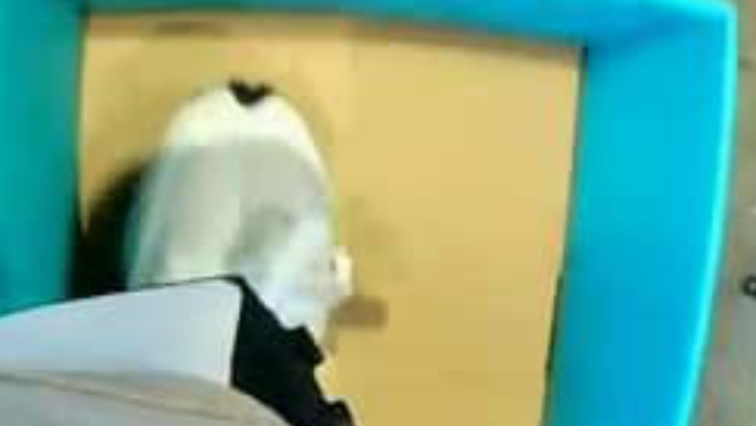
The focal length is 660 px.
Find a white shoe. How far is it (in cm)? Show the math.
Location: (238, 194)
Edges: (148, 173), (331, 224)
Size in the image = sqrt((331 - 148)^2 + (224 - 173)^2) = 190 px
True size: about 8.7 cm
Distance = focal length * true size / size in the image = 660 * 8.7 / 190 = 30.2 cm
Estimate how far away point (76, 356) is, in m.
0.11
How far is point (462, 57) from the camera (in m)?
0.35
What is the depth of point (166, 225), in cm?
27.2
